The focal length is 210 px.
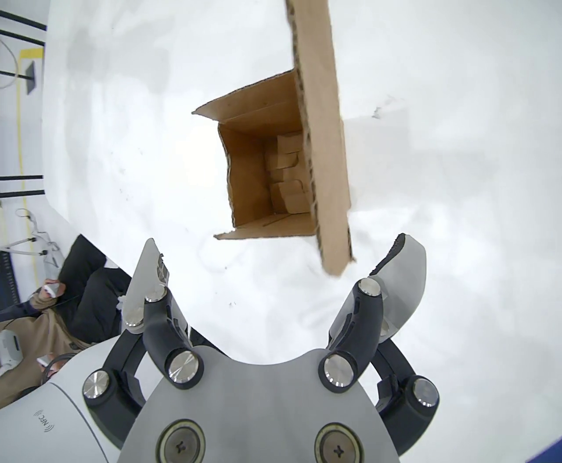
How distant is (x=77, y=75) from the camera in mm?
366

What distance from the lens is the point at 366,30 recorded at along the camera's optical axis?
158mm

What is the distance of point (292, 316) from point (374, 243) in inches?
5.10

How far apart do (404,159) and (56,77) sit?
2.124 feet

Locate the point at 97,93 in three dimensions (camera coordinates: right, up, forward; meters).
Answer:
(-0.284, 0.232, 0.347)

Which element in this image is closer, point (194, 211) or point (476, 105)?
point (476, 105)

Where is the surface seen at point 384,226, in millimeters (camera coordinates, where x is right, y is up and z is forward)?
(107, 2, 184)

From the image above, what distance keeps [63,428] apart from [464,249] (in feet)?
1.746

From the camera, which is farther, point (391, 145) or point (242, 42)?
point (242, 42)

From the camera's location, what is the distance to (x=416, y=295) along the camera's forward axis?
0.078 metres

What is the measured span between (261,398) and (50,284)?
1208 mm

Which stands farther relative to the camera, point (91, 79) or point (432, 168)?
point (91, 79)

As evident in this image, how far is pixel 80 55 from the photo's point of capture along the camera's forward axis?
0.351m

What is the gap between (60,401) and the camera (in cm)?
30.0

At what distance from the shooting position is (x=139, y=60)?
0.934 feet

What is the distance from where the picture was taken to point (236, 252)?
27.2cm

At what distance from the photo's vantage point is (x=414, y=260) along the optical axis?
0.085 metres

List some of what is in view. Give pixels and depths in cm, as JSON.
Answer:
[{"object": "carton", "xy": [258, 174], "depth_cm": 20.7}]
